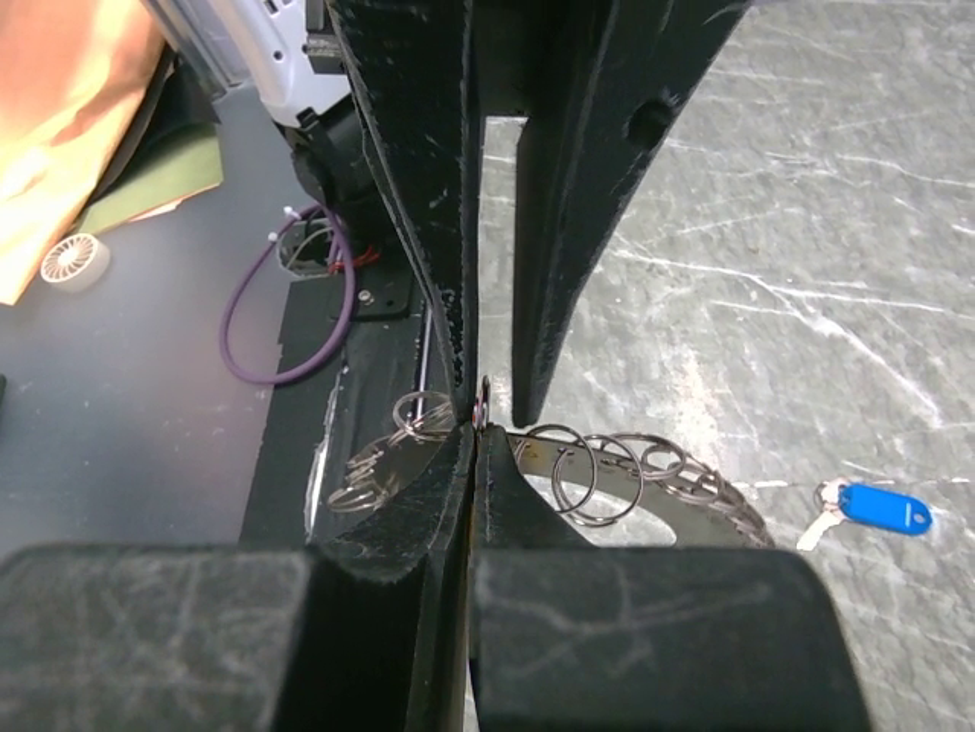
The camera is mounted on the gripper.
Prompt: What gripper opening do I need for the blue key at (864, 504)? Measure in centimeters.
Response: 2.3

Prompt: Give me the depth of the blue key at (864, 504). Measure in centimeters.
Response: 35.3

